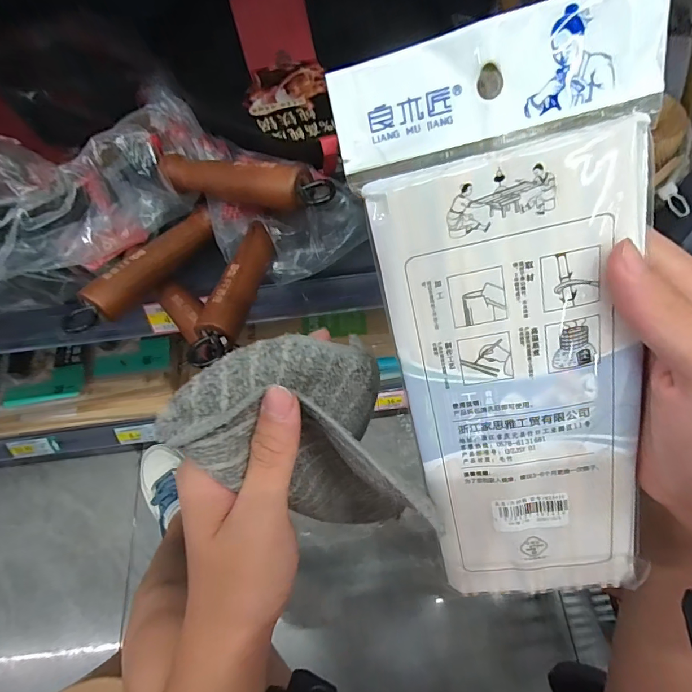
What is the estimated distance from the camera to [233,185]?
1.246 feet

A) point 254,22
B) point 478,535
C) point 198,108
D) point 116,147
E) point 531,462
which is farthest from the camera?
point 198,108

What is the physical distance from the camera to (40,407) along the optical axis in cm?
72.3

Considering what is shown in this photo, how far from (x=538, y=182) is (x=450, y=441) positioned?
121mm

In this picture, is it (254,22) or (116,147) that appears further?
(254,22)

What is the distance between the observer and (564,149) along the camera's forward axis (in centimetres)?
16.1

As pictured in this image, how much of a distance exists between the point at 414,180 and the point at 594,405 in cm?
13.1

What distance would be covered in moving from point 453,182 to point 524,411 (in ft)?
0.352

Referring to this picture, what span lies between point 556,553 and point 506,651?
1.988 feet

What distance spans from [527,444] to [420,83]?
162 mm

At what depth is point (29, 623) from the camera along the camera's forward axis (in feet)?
2.333

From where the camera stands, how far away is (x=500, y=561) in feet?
0.754

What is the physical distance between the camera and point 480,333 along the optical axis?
188mm

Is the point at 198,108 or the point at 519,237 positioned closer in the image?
the point at 519,237

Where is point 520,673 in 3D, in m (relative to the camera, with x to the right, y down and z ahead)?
(0.293, 0.546, 0.621)

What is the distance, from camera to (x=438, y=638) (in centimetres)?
67.4

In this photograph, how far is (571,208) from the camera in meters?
0.166

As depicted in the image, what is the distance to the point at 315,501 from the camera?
253 millimetres

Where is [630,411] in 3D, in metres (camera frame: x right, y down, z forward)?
(0.135, 0.031, 0.187)

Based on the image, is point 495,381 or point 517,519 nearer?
point 495,381

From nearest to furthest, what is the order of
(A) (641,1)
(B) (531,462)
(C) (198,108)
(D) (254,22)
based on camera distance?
1. (A) (641,1)
2. (B) (531,462)
3. (D) (254,22)
4. (C) (198,108)

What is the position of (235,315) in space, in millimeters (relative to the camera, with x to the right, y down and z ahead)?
(-83, -20, 329)

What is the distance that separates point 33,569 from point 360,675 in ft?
2.025
